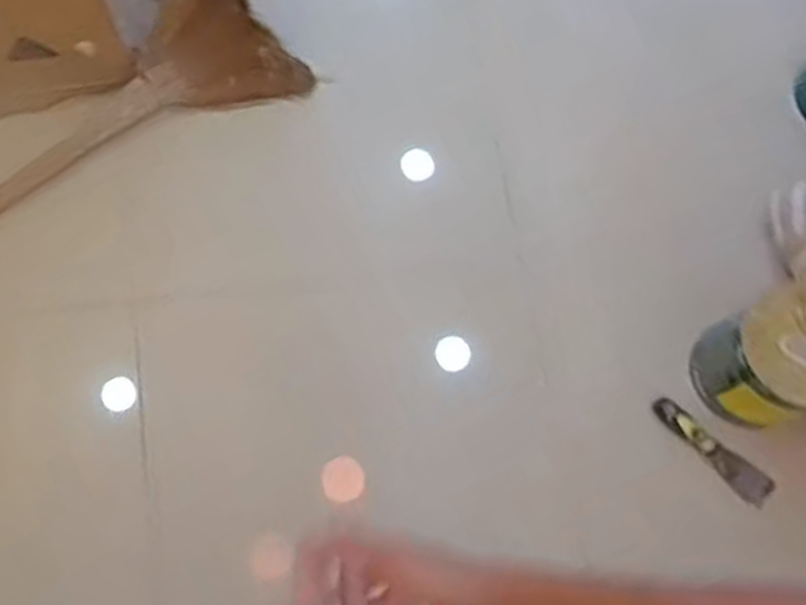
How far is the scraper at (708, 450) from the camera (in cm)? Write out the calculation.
Edges: (651, 405), (769, 497)
Physical size ~ 21.4 cm
Size in pixels = sqrt((769 - 651)**2 + (497 - 405)**2) = 150 px
Focal length ~ 990 px
Depth = focal length * physical size / size in pixels = 990 * 21.4 / 150 = 141.2 cm
